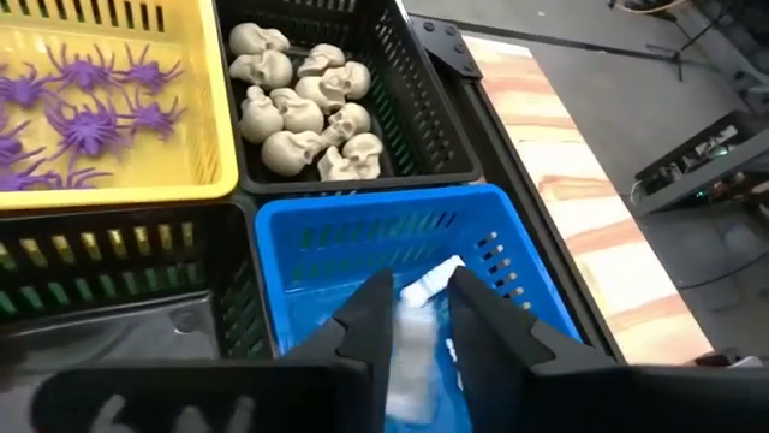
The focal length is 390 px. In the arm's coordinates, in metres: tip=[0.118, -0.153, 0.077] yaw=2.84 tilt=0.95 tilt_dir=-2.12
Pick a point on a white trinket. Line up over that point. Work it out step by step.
White trinket: pixel (413, 315)
Going straight down, the gripper lands at: (357, 346)
Offset right in the image ~ 0.027 m
Offset up in the image ~ 0.016 m
Image right, in the arm's axes = (cos(yaw), sin(yaw)) = (cos(2.84), sin(2.84)) = (-0.955, 0.297)
Image up, in the arm's axes = (-sin(yaw), cos(yaw)) = (-0.297, -0.955)
Move = offset right * image right + offset up * image up = 0.027 * (-0.955, 0.297) + 0.016 * (-0.297, -0.955) = (-0.031, -0.007) m
Goal = tip + move = (0.118, -0.153) + (-0.031, -0.007) = (0.087, -0.160) m
Length of the move = sqrt((-0.031)**2 + (-0.007)**2) = 0.032 m
Lined up to begin with (within 0.02 m)? 0.032 >= 0.02, so no
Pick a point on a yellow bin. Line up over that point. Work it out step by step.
Yellow bin: pixel (120, 108)
Going straight down, the gripper lands at: (357, 346)
Offset right in the image ~ -0.121 m
Offset up in the image ~ 0.097 m
Image right, in the arm's axes = (cos(yaw), sin(yaw)) = (cos(2.84), sin(2.84)) = (-0.955, 0.297)
Image up, in the arm's axes = (-sin(yaw), cos(yaw)) = (-0.297, -0.955)
Move = offset right * image right + offset up * image up = -0.121 * (-0.955, 0.297) + 0.097 * (-0.297, -0.955) = (0.087, -0.129) m
Goal = tip + move = (0.118, -0.153) + (0.087, -0.129) = (0.205, -0.282) m
Length of the move = sqrt(0.087**2 + (-0.129)**2) = 0.156 m
Lined up to begin with (within 0.02 m)? 0.156 >= 0.02, so no
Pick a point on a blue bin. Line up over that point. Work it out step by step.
Blue bin: pixel (359, 235)
Going straight down, the gripper lands at: (357, 346)
Offset right in the image ~ -0.008 m
Offset up in the image ~ 0.037 m
Image right, in the arm's axes = (cos(yaw), sin(yaw)) = (cos(2.84), sin(2.84)) = (-0.955, 0.297)
Image up, in the arm's axes = (-sin(yaw), cos(yaw)) = (-0.297, -0.955)
Move = offset right * image right + offset up * image up = -0.008 * (-0.955, 0.297) + 0.037 * (-0.297, -0.955) = (-0.003, -0.038) m
Goal = tip + move = (0.118, -0.153) + (-0.003, -0.038) = (0.115, -0.191) m
Length of the move = sqrt((-0.003)**2 + (-0.038)**2) = 0.038 m
Lined up to begin with (within 0.02 m)? 0.038 >= 0.02, so no
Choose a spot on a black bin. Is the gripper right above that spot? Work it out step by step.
Black bin: pixel (311, 114)
Going straight down, the gripper lands at: (357, 346)
Offset right in the image ~ -0.034 m
Offset up in the image ~ 0.113 m
Image right, in the arm's axes = (cos(yaw), sin(yaw)) = (cos(2.84), sin(2.84)) = (-0.955, 0.297)
Image up, in the arm's axes = (-sin(yaw), cos(yaw)) = (-0.297, -0.955)
Move = offset right * image right + offset up * image up = -0.034 * (-0.955, 0.297) + 0.113 * (-0.297, -0.955) = (-0.001, -0.118) m
Goal = tip + move = (0.118, -0.153) + (-0.001, -0.118) = (0.117, -0.271) m
Length of the move = sqrt((-0.001)**2 + (-0.118)**2) = 0.118 m
Lined up (within 0.02 m)? 0.118 >= 0.02, so no
